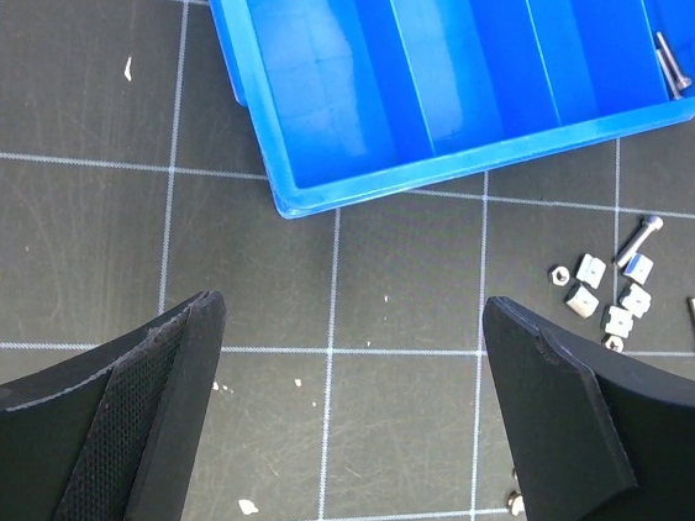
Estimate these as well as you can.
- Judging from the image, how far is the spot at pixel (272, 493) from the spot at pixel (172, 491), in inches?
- Approximately 8.4 inches.
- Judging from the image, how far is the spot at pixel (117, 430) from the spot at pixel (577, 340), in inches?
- Approximately 3.6 inches.
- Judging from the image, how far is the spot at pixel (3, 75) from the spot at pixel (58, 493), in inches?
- Approximately 11.8 inches.
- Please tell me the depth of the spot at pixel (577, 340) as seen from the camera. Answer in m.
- Approximately 0.103 metres.
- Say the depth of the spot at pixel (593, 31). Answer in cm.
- Approximately 33.6 centimetres.
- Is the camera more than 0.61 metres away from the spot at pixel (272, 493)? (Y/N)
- N.
